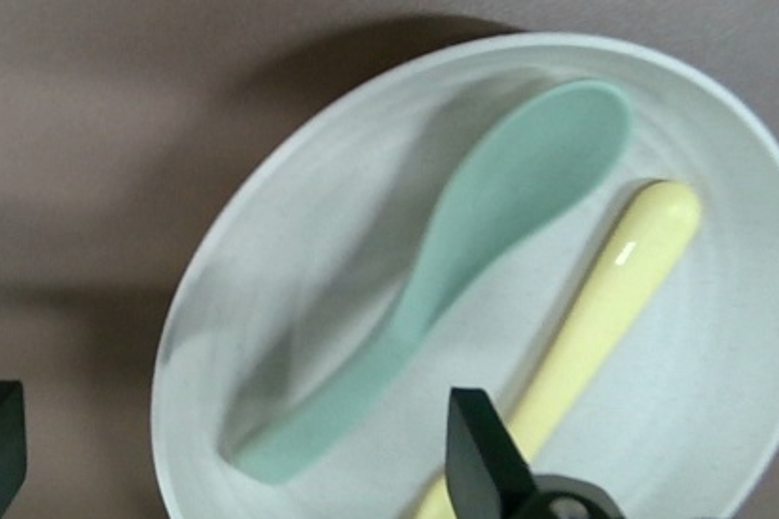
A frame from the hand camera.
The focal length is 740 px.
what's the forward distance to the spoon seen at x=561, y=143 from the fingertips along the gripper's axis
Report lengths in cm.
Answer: 3.8 centimeters
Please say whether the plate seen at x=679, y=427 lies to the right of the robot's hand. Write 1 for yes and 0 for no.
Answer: 1
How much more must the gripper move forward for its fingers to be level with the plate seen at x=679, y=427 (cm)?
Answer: 8.1 centimeters
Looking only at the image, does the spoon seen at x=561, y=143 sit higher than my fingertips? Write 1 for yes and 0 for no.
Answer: 1
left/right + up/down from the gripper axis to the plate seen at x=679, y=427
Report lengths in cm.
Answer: 14.5 centimeters to the right, 3.9 centimeters down
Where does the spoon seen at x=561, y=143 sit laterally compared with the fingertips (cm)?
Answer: 8.5 centimeters to the right
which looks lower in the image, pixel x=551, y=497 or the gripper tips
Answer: pixel x=551, y=497
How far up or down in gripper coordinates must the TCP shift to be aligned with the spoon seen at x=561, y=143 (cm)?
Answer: 6.2 centimeters up
